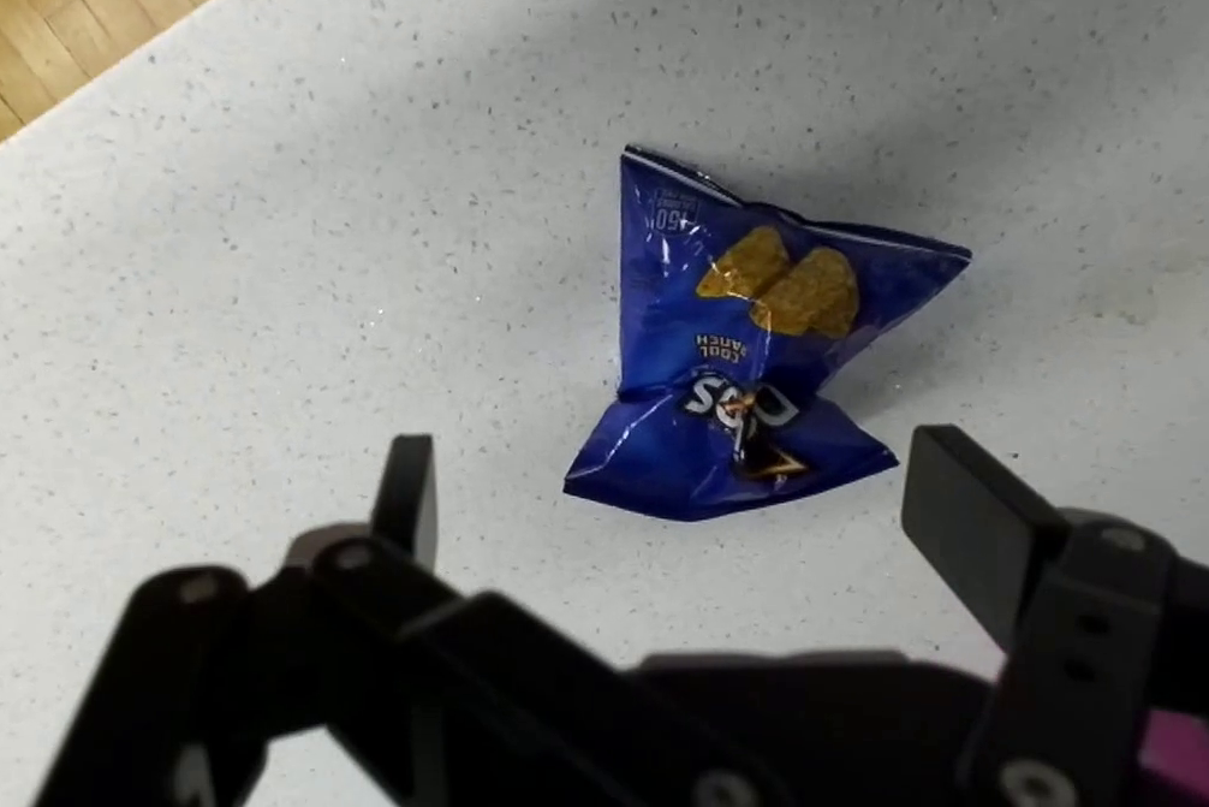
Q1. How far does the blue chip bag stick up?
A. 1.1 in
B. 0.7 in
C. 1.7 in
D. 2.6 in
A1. D.

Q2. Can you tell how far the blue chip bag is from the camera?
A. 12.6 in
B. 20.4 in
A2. A.

